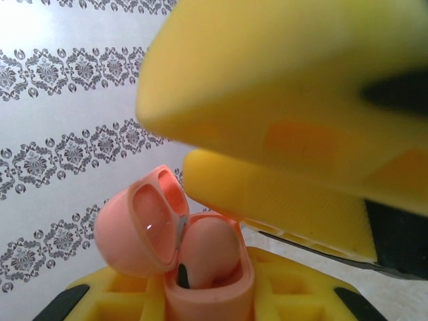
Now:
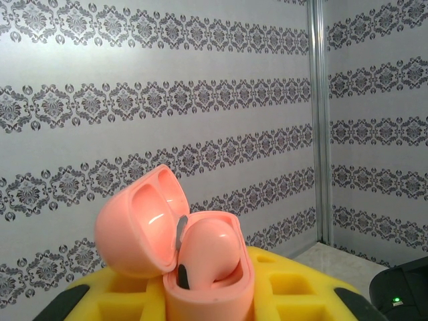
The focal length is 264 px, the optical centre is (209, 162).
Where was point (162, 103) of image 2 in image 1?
[60, 76]
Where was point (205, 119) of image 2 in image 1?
[120, 94]
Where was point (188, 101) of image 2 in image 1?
[95, 73]
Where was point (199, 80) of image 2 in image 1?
[106, 47]
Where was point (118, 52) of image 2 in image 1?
out of view
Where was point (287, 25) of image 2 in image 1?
out of view
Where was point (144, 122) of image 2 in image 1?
[38, 102]
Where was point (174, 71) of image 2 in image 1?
[71, 35]
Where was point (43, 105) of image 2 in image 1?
out of view
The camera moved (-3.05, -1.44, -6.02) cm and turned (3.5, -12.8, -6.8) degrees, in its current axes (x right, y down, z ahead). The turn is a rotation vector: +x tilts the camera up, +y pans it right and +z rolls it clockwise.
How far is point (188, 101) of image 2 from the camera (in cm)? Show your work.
In image 1: (95, 73)
Lens distortion: small
Without the rotation = (95, 73) rotated by (-3.5, 12.8, 6.8) degrees = (170, 87)
Disparity in x = 170 − 188 = -18 px
Pixels from centre = 170 − 209 = -39 px
Depth = (focal length × move right − pixels from centre × move ahead) / disparity = (264 × (-3.05) − (-39) × (-6.02)) / (-18) = (-805.2 − 234.78) / (-18) = -1039.98 / (-18) = 57.8 cm
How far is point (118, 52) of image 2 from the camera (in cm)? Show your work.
In image 1: out of view, so can't triangulate
Estimated depth ≈ 48.0 cm
